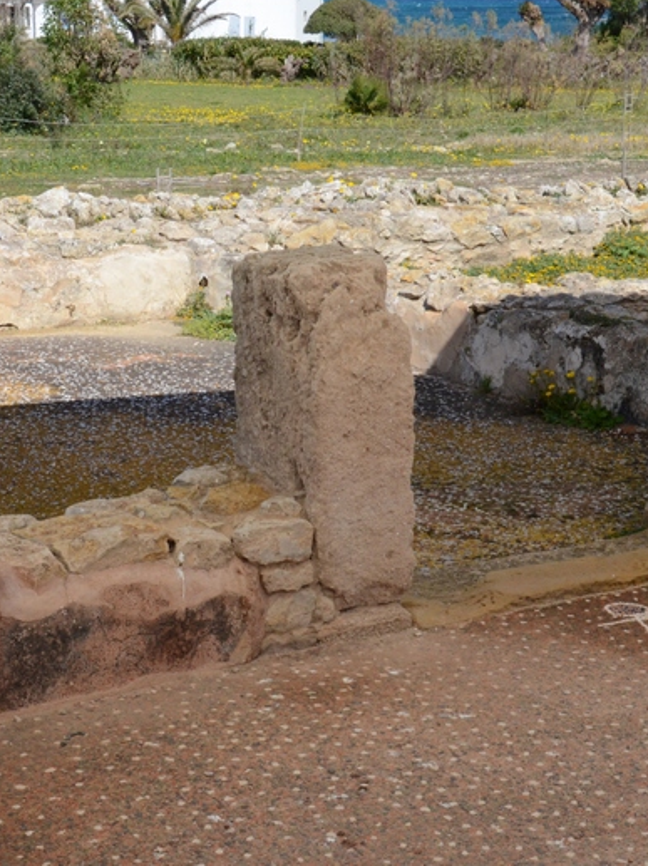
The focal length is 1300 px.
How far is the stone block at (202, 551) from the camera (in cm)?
444.1
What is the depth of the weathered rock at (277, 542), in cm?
458.6
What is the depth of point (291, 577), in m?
4.64
